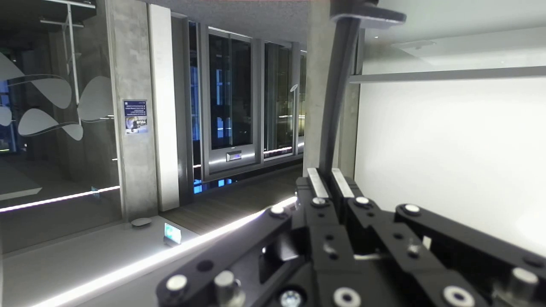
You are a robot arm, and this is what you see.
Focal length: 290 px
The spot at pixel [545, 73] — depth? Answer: About 48.8 in.
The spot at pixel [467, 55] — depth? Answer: About 62.3 in.
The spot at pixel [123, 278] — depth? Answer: About 95.4 in.
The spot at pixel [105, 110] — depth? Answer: About 143.1 in.
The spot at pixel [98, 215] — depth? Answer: About 158.8 in.
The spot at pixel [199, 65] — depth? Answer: About 195.4 in.
